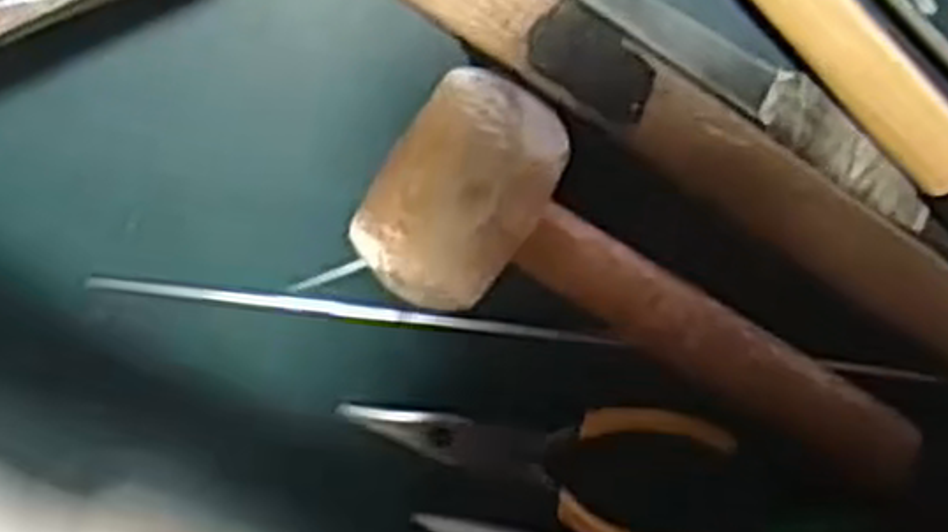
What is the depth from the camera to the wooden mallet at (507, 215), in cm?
38.3
